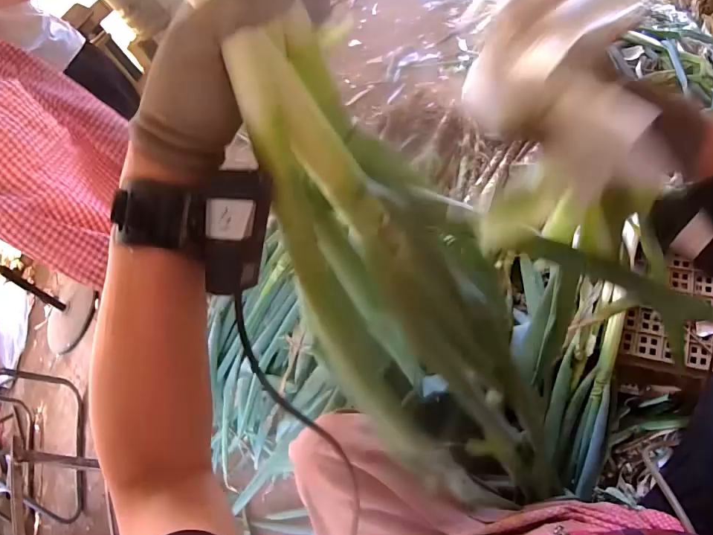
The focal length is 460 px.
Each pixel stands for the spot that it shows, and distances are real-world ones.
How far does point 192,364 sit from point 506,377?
339 millimetres

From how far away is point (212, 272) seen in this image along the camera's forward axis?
0.248 meters

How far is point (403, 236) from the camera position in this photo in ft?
1.111

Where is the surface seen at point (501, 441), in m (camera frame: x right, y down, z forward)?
(0.157, 0.189, 0.456)

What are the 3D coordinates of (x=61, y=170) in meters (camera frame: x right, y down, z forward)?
(-0.616, -0.215, 0.795)

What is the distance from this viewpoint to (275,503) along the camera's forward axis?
1.049 m

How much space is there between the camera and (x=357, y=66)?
199.7 centimetres

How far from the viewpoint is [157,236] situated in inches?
9.26

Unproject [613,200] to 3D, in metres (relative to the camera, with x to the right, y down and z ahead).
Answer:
(0.191, -0.055, 0.303)

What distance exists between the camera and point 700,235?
0.222 m

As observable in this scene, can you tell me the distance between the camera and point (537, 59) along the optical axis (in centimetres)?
23.1

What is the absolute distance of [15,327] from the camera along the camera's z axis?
214.3cm

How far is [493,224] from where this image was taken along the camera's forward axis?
0.995ft
